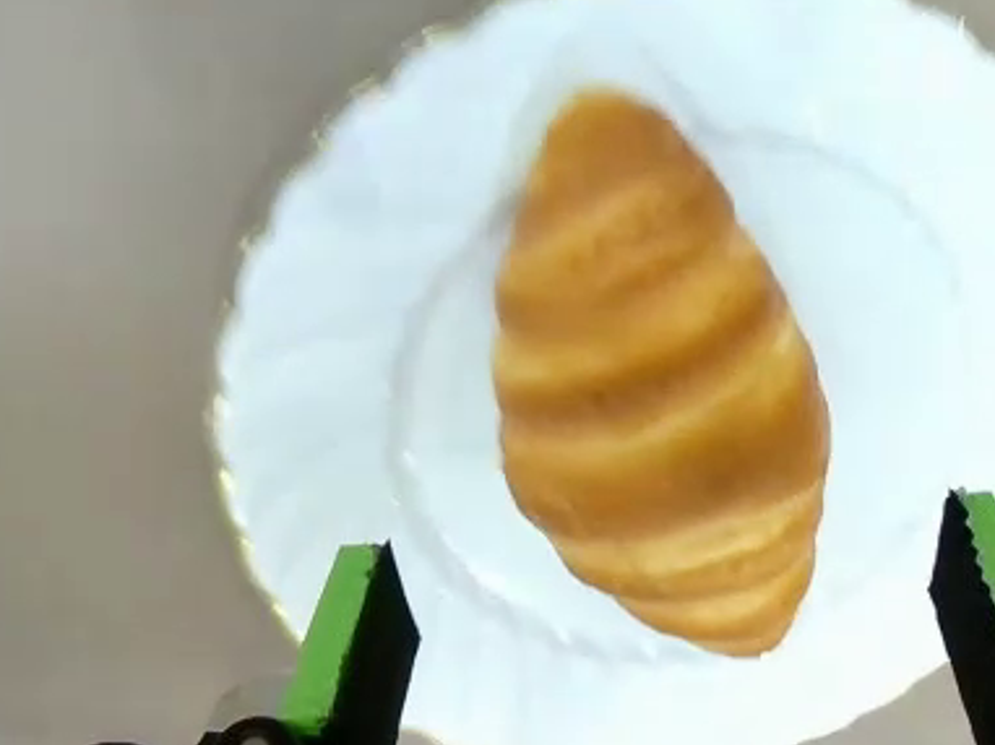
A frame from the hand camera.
I'm curious how wide the bread at (668, 433) is.
Answer: 64 millimeters
Out of the round white plate at (915, 201) and the bread at (668, 433), which is closer in?
Answer: the bread
